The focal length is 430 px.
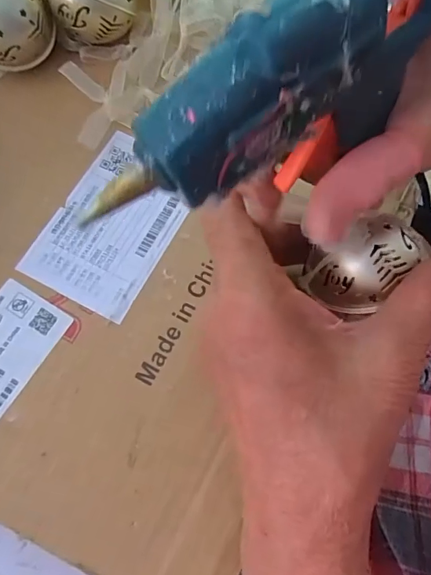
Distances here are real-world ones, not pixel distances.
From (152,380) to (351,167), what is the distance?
14.7cm

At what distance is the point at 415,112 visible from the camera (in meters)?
0.144

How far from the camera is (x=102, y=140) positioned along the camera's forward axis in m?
0.263

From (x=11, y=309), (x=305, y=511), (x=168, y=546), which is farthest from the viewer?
(x=11, y=309)

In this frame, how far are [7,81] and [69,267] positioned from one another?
5.43 inches

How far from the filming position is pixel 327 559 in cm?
14.6

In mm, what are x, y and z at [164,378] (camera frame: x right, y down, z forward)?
(-26, 46, 230)

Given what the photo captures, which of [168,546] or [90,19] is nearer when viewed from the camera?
[168,546]

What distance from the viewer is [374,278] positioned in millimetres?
184

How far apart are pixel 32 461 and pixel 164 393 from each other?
0.068m

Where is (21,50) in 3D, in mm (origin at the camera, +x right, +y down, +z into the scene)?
(-119, -146, 259)

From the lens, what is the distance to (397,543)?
243 millimetres

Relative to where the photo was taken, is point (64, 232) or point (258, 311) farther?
point (64, 232)

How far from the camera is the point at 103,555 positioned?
21.0cm

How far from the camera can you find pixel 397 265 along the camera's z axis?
0.183m

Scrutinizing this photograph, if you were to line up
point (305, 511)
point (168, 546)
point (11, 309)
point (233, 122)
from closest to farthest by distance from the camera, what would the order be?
1. point (233, 122)
2. point (305, 511)
3. point (168, 546)
4. point (11, 309)

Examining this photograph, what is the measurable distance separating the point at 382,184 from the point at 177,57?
193 mm

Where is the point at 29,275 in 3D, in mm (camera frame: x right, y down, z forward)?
(-103, -8, 246)

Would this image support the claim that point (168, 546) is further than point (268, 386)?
Yes

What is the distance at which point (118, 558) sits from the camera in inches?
8.27

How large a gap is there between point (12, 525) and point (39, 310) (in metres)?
0.100

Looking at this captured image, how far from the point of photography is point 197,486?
0.215 meters

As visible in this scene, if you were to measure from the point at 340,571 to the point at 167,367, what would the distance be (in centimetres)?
12.0
